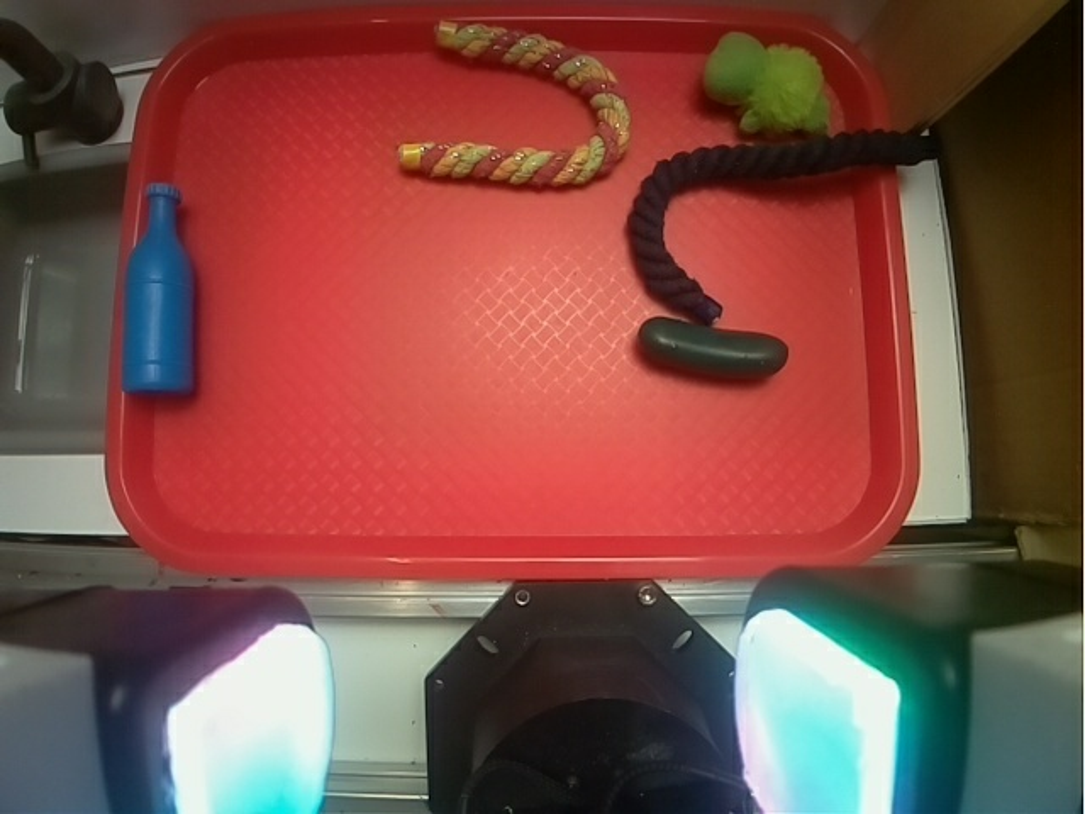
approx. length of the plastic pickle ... 7.4 cm
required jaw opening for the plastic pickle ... 2.3 cm
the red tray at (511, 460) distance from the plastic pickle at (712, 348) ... 11.5 cm
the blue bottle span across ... 3.3 cm
